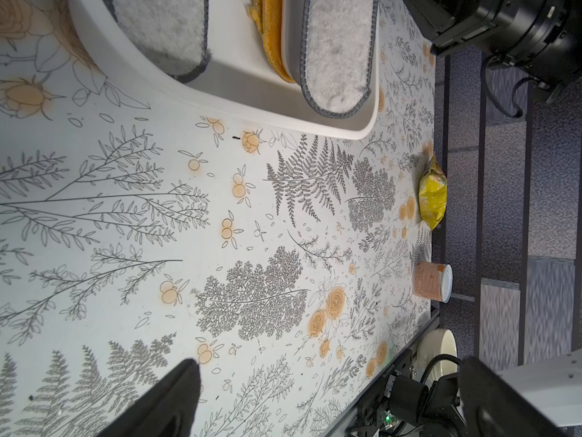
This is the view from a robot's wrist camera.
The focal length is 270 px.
The camera depth at the surface at (115,206) is 0.187 m.
The photo places the surface at (315,344) at a depth of 0.329 m.
The surface at (517,4) sits 0.172 m from the camera.
